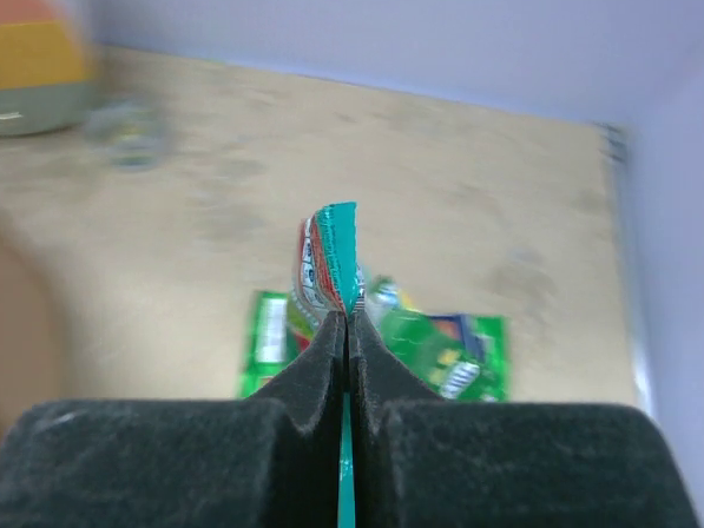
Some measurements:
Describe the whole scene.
A black two-fingered gripper holds a teal wrapper with a red and white patterned part above a beige surface. Behind it lie blurry green packets, with a clear round object and a yellow, orange and grey-green item toward the upper left. Pale bluish walls border the surface at the back and right.

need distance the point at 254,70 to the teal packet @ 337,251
64.8 cm

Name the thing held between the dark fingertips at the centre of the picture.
A teal packet or wrapper

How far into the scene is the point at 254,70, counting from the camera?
70.4 cm

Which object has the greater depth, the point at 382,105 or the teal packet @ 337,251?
the point at 382,105

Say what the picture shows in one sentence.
A black gripper pinches a teal wrapper over a beige surface with green packets lying on it, bordered by pale walls.

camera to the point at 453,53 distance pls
67.1 cm

